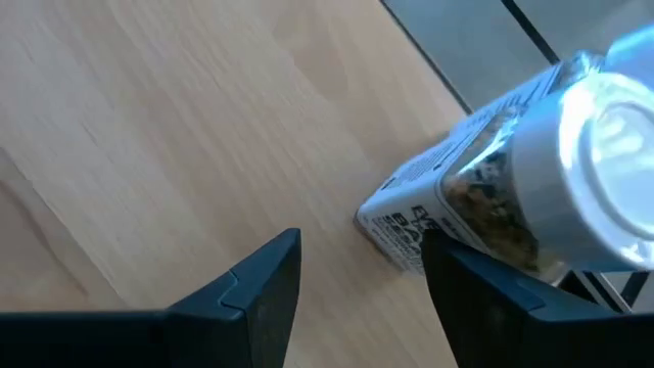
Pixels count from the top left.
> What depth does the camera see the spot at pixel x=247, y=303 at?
about 6.1 cm
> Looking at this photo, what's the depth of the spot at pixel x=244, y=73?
about 16.4 cm
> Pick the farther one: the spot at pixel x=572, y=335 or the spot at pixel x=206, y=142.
the spot at pixel x=206, y=142
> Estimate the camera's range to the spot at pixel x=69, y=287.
about 16.1 cm
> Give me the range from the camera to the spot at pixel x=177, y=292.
about 13.5 cm
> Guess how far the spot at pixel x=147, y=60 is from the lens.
about 15.2 cm
